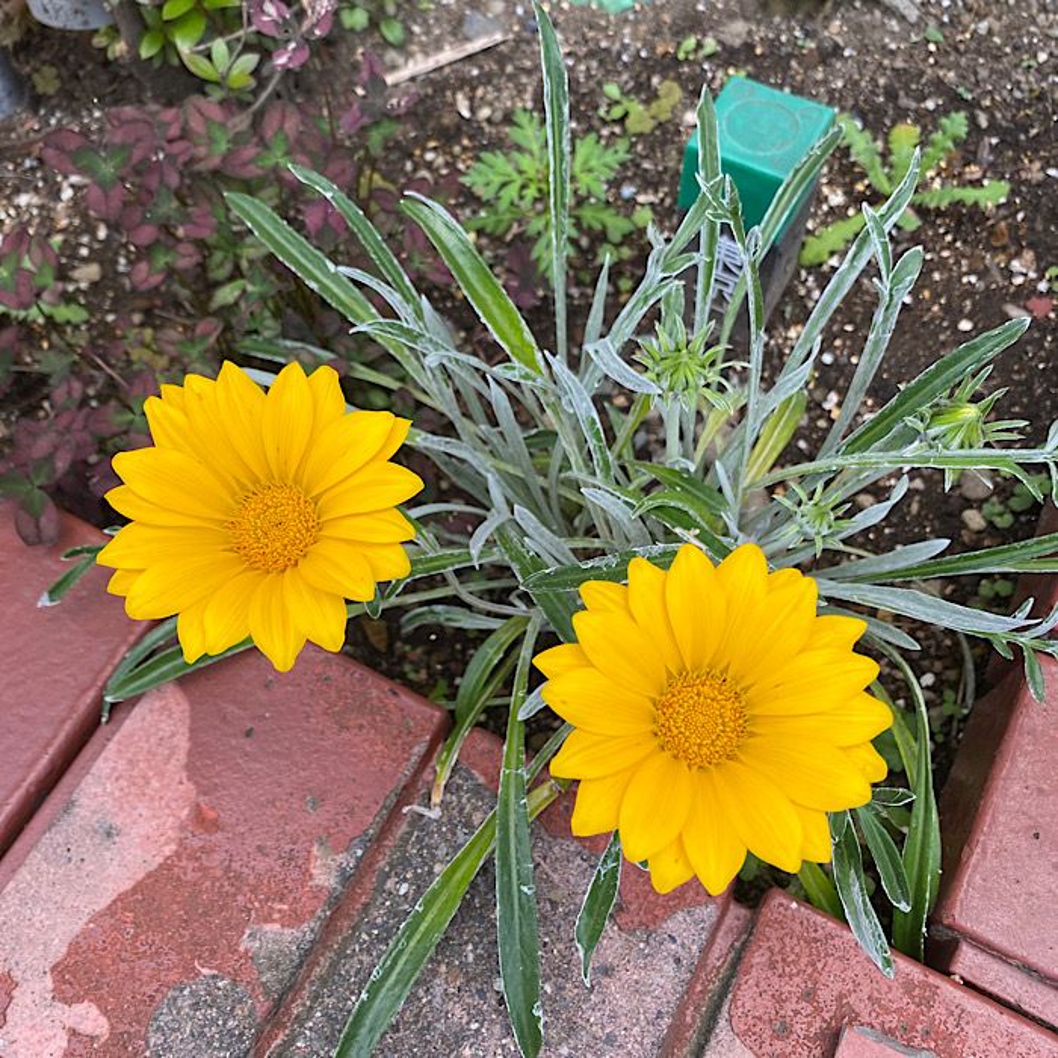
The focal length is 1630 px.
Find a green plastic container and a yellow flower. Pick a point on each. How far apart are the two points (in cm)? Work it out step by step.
Green plastic container: at (757, 144), depth ≈ 49.3 cm
Yellow flower: at (714, 717), depth ≈ 37.9 cm
Offset in the image plane ≈ 16.2 cm
Depth offset = 49.3 - 37.9 = 11.4 cm
Straight-line distance = √(offset in the image plane² + depth offset²) = √(16.2² + 11.4²) = 19.8 cm
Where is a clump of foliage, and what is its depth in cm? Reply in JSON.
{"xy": [895, 173], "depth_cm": 58.8}
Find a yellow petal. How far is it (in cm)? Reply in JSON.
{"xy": [832, 723], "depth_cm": 36.6}
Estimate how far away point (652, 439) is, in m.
0.56
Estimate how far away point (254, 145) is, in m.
0.49
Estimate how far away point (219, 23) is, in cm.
59.1
